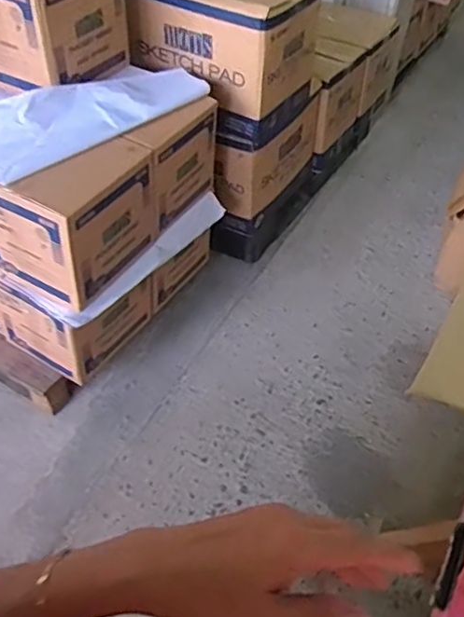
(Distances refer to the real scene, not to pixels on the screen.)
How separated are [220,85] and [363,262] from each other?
0.92 metres

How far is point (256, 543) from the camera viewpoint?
34.4cm

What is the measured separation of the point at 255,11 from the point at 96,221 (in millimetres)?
765

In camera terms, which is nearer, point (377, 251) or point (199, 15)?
point (199, 15)

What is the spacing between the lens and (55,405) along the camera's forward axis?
1.82m

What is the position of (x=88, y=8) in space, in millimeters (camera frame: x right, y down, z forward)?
(-356, -747, 1486)

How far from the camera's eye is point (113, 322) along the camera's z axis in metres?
1.70

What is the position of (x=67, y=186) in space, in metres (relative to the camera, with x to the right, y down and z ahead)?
(-0.369, -0.277, 1.372)

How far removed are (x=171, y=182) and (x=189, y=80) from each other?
293 mm

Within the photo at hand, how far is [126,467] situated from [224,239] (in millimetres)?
925

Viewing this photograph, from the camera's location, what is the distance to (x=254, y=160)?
194.2 centimetres

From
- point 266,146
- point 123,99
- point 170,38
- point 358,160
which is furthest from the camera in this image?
point 358,160

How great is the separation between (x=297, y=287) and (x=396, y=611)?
3.587 feet

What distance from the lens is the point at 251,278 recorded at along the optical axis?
7.225ft

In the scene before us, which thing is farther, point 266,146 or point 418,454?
point 266,146

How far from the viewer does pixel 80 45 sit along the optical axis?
1.53 m

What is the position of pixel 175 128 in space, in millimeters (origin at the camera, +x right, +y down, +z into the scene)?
(-143, -467, 1547)

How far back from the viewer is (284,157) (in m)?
2.09

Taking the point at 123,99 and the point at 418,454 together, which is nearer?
the point at 123,99

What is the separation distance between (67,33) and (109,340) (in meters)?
0.82

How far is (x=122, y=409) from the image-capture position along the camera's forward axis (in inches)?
71.04

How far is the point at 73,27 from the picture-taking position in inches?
58.51

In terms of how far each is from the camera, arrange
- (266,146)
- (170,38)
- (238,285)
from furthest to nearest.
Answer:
(238,285) > (266,146) > (170,38)
